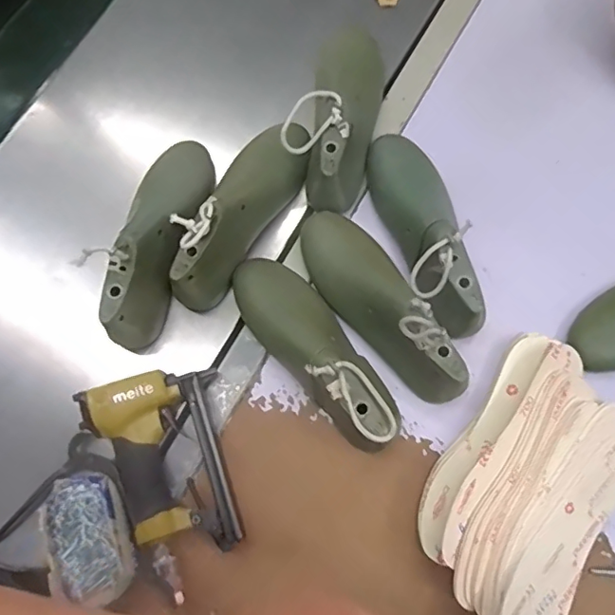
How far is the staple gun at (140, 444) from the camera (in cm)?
54.4
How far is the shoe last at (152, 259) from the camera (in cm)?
57.9
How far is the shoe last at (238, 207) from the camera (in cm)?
58.4
